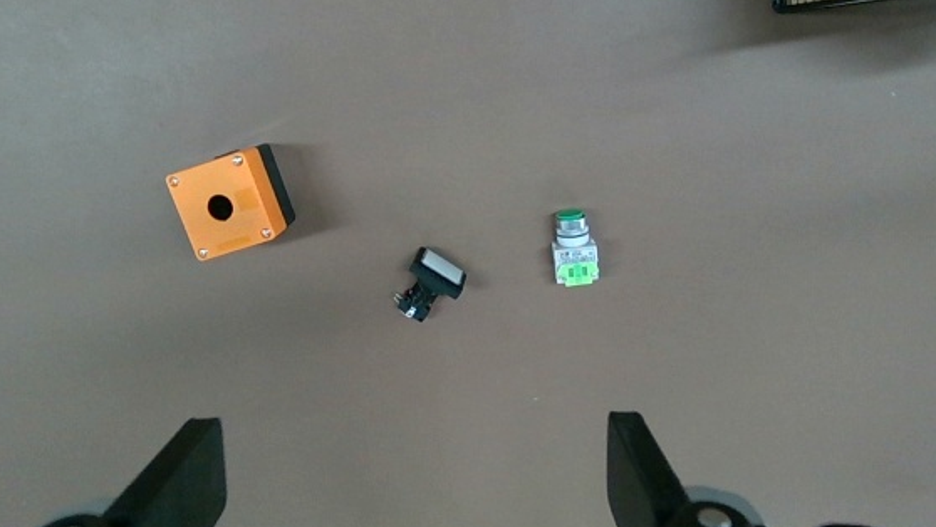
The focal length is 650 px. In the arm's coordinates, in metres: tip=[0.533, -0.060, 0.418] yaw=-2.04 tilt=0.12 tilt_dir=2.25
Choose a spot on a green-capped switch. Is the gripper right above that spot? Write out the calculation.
Green-capped switch: pixel (572, 252)
Going straight down, the gripper lands at: (474, 156)
Error right in the image ≈ 0.086 m
Error up in the image ≈ -0.083 m
Image right, in the arm's axes = (cos(yaw), sin(yaw)) = (cos(-2.04), sin(-2.04)) = (-0.452, -0.892)
Image up, in the arm's axes = (-sin(yaw), cos(yaw)) = (0.892, -0.452)
Move = error right × image right + error up × image up = 0.086 × (-0.452, -0.892) + (-0.083) × (0.892, -0.452) = (-0.113, -0.039) m
Goal = tip + move = (0.533, -0.060) + (-0.113, -0.039) = (0.420, -0.099) m
Length of the move = √((-0.113)² + (-0.039)²) = 0.120 m
Lined up (within 0.02 m)? 0.120 ≥ 0.02, so no
